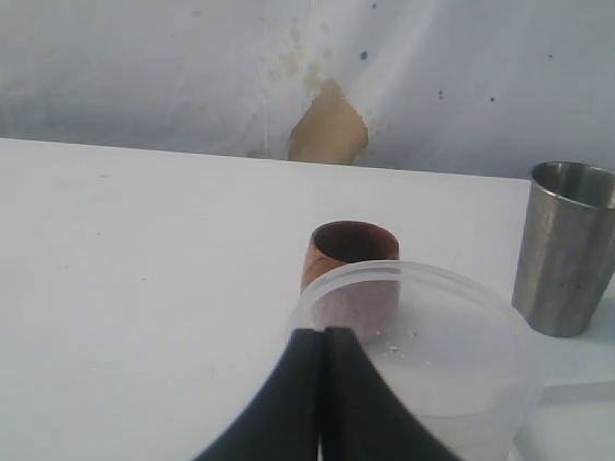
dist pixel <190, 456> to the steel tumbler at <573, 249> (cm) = 30.3
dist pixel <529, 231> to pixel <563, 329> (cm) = 8.7
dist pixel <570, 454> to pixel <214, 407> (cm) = 22.7
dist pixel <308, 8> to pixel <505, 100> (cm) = 29.7
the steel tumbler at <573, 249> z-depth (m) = 0.405
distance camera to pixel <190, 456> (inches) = 13.0
